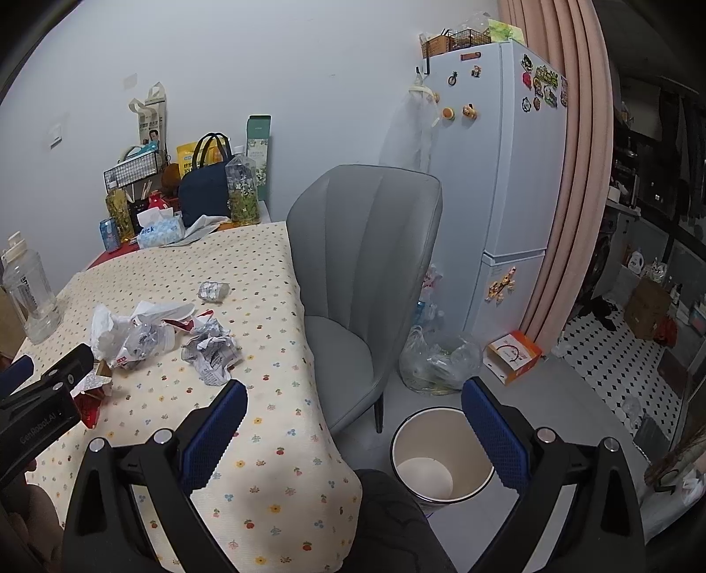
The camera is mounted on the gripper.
**Question:** Estimate the real-world distance between the bin at pixel (441, 459) and the spot at pixel (439, 290).
**Answer:** approx. 82.9 centimeters

**Question:** What is the depth value of the bin at pixel (441, 459)?
**Answer:** approx. 66.4 centimeters

**Question:** What's the depth of the spot at pixel (480, 287) in this frame?
**Answer:** approx. 102.6 centimeters

**Question:** how far is the spot at pixel (463, 172) from the spot at pixel (448, 387) in real life
**Answer:** approx. 89.3 centimeters

